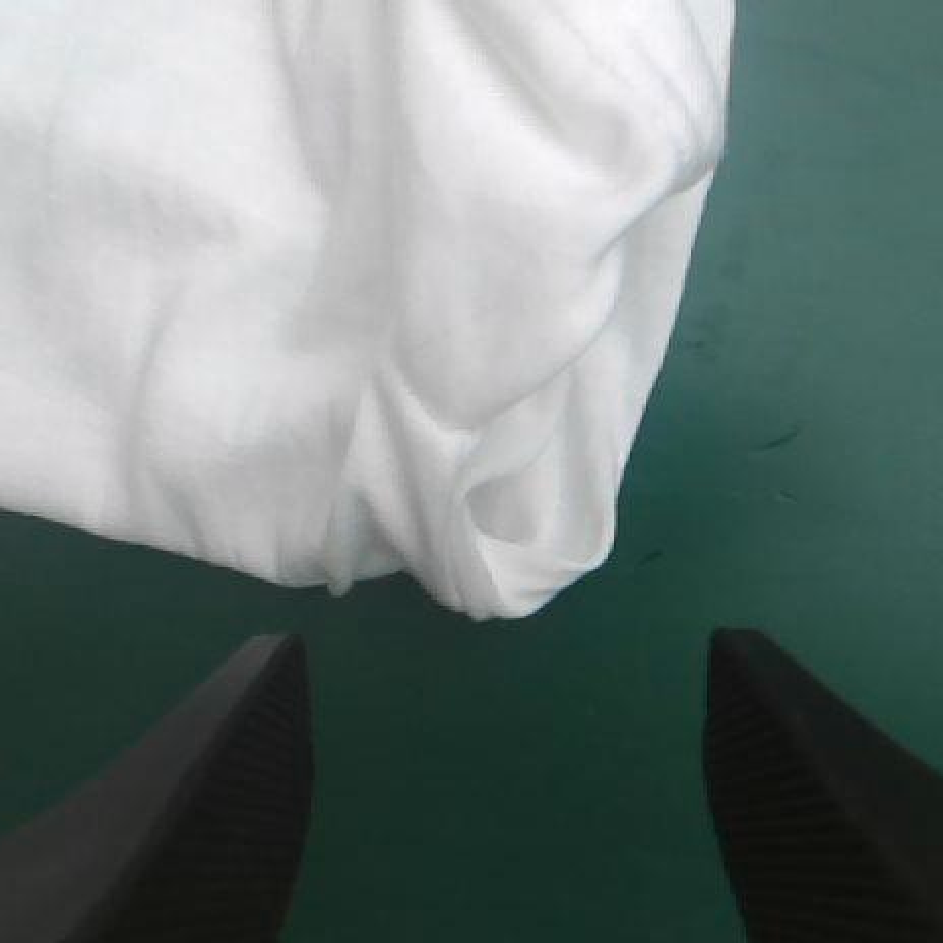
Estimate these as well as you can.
In the gripper frame, the vertical correction needed to align with the white fabric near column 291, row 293 is 3.4 centimetres up.
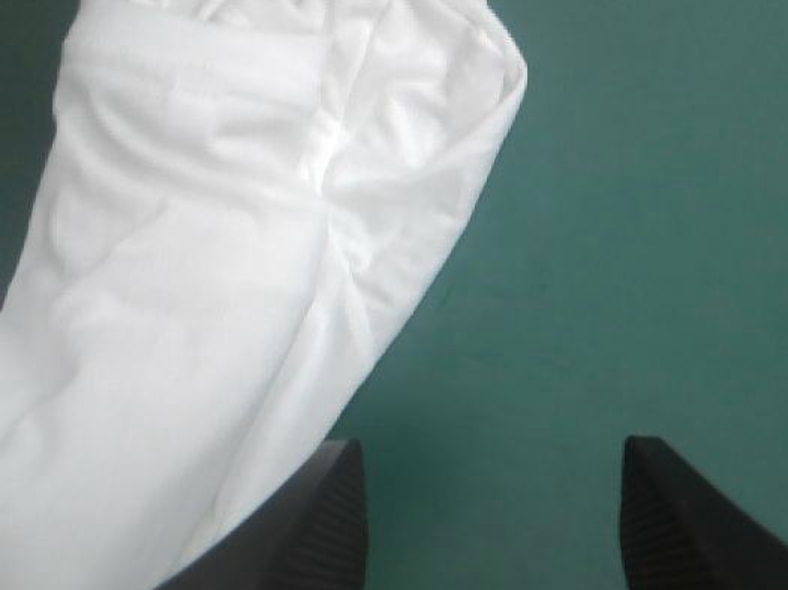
In the gripper frame, the vertical correction needed to align with the cloth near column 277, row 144 is 3.0 centimetres up.
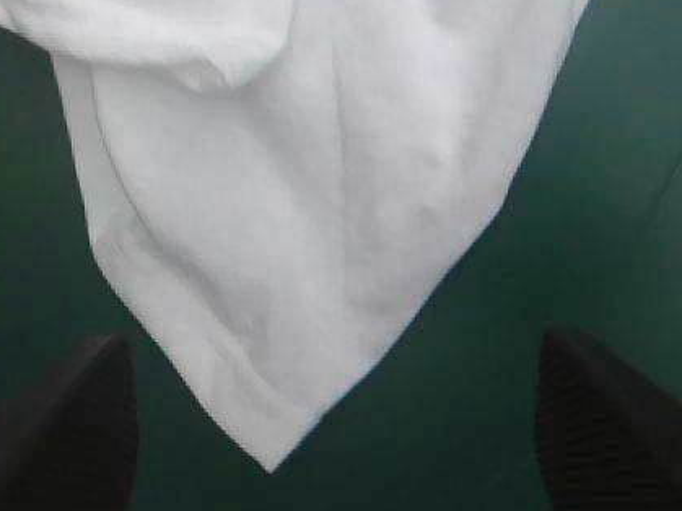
In the gripper frame, the vertical correction needed to align with the cloth near column 306, row 28 is 3.3 centimetres up.
